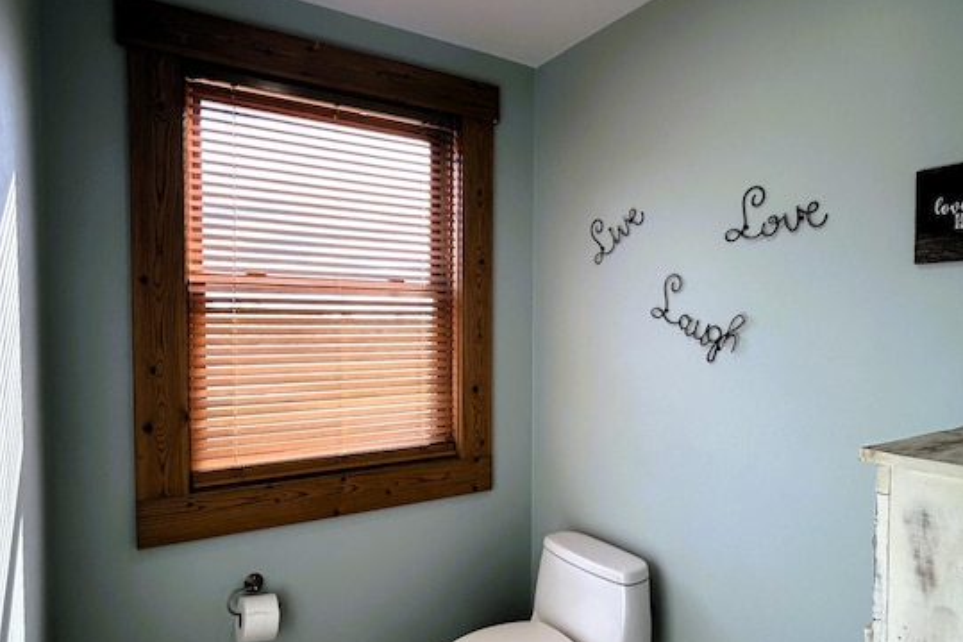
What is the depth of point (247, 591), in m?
1.939
